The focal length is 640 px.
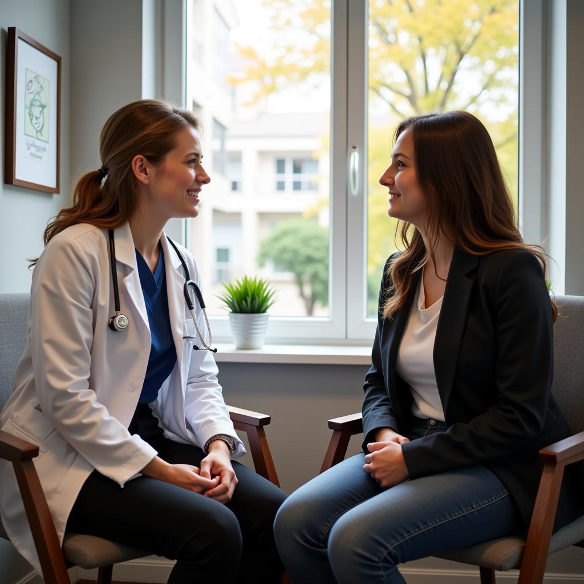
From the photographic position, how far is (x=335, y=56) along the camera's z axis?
2.29 metres

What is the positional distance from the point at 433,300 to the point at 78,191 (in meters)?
0.89

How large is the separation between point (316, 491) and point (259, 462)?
28cm

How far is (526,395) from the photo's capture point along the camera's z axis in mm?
1303

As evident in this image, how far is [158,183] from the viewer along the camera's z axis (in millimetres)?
1539

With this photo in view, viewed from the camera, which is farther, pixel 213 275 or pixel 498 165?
pixel 213 275

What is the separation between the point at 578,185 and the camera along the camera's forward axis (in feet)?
6.70

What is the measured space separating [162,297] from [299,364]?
69cm

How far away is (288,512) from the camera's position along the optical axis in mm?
1331

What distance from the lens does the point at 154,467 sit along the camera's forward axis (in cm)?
135

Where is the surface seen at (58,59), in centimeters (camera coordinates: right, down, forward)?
(-75, -75, 206)

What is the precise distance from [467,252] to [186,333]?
0.72 meters

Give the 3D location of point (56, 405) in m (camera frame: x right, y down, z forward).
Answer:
(-0.48, 0.23, 1.29)

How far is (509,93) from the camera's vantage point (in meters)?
2.27

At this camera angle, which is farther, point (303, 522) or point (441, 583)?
point (441, 583)

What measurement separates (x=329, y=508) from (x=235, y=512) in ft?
0.76

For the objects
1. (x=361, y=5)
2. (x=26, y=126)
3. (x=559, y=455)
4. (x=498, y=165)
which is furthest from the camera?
(x=361, y=5)

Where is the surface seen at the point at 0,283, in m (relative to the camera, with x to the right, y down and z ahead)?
(-0.81, -0.02, 1.77)

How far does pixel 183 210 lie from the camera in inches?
62.6

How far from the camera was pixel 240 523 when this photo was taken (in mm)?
1422

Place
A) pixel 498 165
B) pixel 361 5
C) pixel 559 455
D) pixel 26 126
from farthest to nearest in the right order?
pixel 361 5 > pixel 26 126 > pixel 498 165 > pixel 559 455

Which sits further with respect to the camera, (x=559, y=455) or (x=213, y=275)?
(x=213, y=275)

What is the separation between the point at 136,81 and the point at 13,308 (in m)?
0.96
